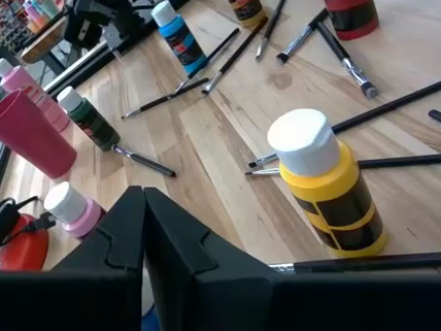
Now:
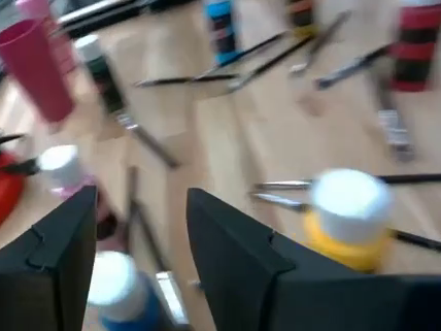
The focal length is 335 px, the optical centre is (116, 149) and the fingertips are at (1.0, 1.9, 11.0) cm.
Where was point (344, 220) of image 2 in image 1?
[302, 152]
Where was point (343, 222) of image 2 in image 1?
[302, 155]
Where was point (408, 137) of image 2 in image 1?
[366, 75]
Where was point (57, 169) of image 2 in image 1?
[56, 203]
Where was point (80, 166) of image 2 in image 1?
[78, 195]
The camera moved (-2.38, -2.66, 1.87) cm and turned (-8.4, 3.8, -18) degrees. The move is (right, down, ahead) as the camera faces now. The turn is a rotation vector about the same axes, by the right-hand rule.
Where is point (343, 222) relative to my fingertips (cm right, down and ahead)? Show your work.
In image 1: (302, 155)
Lens distortion: small
With the camera's turn undone = (302, 155) rotated by (8.4, -3.8, 18) degrees = (271, 159)
Shift in x = 271 − 343 = -72 px
Pixels from centre = 271 − 116 = 155 px
Depth = (focal length × move right − pixels from centre × move ahead) / shift = (335 × (-2.38) − 155 × 1.87) / (-72) = (-797.3 − 289.85) / (-72) = -1087.15 / (-72) = 15.1 cm
Right of the camera ≈ 10.4 cm
Down from the camera ≈ 3.3 cm
From the fingertips = (right, down, depth) − fingertips = (10.4, 3.3, 15.1) − (1.0, 1.9, 11.0) = (9.4, 1.4, 4.1) cm
Between the fingers? no
